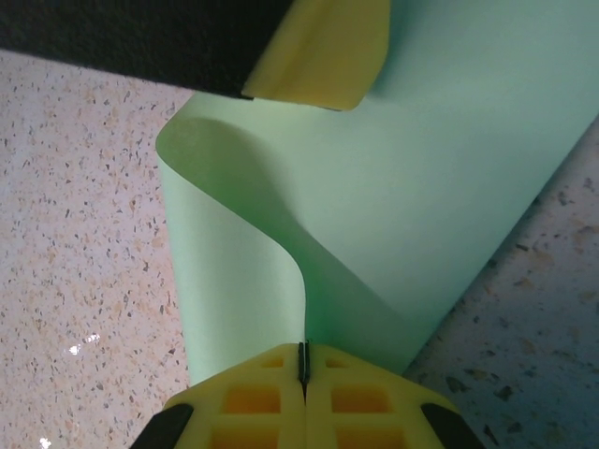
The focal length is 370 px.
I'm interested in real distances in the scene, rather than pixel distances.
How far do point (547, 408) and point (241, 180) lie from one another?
0.094 metres

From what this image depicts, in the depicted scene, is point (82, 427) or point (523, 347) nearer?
point (523, 347)

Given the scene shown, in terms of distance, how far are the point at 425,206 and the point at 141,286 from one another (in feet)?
0.353

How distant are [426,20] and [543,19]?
0.024 m

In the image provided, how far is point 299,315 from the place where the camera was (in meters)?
0.103

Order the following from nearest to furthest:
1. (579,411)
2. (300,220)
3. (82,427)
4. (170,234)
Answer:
(579,411) < (300,220) < (170,234) < (82,427)

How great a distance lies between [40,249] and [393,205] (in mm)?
174

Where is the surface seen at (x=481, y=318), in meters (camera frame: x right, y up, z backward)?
(0.040, -0.020, -0.081)

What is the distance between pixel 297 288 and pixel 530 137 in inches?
2.62

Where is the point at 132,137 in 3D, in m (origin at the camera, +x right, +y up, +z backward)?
(-0.066, 0.035, -0.142)

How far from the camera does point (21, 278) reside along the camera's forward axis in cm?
18.6

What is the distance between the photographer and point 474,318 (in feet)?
0.267

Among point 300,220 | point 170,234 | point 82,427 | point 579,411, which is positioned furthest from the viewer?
point 82,427

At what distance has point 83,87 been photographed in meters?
0.160

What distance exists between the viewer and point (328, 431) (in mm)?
55

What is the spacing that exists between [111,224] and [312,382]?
116 mm

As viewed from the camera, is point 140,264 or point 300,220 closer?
point 300,220

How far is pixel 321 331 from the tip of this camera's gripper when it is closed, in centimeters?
1.1

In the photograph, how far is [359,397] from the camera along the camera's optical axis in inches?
2.79

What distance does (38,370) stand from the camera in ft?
0.581

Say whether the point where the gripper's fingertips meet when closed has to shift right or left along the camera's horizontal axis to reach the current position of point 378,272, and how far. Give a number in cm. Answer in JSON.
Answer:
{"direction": "right", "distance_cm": 1.8}

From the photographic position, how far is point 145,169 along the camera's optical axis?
13.8cm

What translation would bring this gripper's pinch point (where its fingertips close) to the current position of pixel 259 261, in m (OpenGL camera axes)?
(-0.014, 0.025, -0.016)

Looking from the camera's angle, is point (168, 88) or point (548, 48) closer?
point (548, 48)

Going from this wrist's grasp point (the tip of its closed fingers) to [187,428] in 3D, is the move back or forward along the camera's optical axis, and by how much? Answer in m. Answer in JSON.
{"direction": "back", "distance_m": 0.037}

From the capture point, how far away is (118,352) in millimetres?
146

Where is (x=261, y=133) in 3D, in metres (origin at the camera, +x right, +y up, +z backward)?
(-0.012, 0.028, -0.109)
